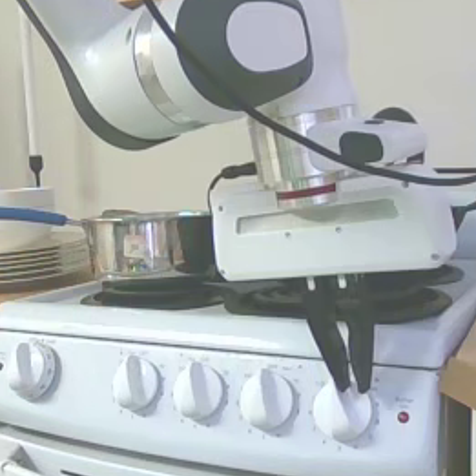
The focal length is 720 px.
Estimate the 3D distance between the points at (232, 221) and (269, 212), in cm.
3.6
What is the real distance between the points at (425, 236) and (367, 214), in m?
0.05
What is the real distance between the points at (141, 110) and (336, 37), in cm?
15.1
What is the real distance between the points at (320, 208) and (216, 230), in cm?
10.1
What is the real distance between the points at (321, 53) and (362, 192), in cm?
10.3
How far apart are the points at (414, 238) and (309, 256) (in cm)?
8.8
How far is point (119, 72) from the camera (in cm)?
49.4
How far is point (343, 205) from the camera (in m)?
0.54
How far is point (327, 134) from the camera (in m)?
0.51
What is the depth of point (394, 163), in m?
0.49
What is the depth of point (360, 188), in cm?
51.9
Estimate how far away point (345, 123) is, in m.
0.52
